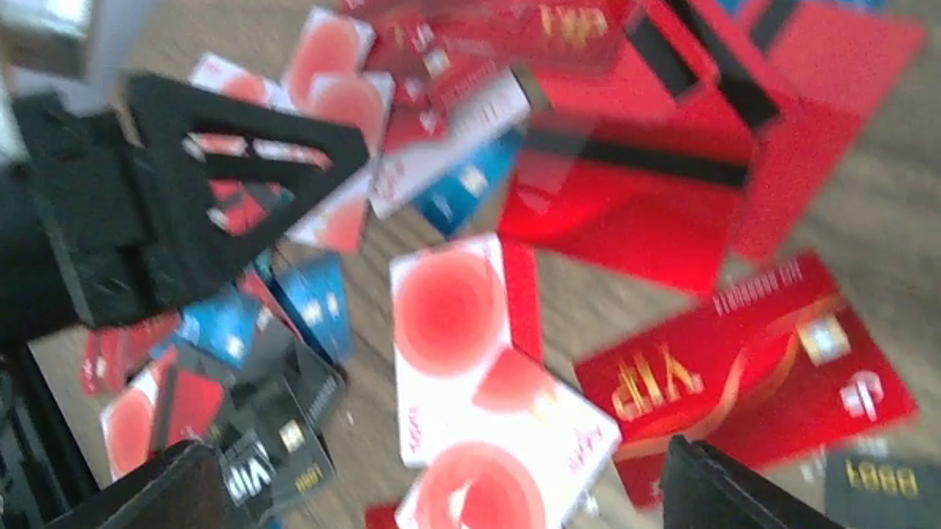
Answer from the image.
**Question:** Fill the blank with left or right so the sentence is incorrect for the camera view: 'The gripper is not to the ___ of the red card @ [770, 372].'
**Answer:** left

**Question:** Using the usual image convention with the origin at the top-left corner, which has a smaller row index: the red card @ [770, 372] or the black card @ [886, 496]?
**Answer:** the red card

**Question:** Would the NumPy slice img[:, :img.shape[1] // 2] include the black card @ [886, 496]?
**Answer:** no

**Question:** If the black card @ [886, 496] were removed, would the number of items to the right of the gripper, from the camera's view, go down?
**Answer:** yes

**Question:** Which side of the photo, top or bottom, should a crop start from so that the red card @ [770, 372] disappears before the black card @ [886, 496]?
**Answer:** top

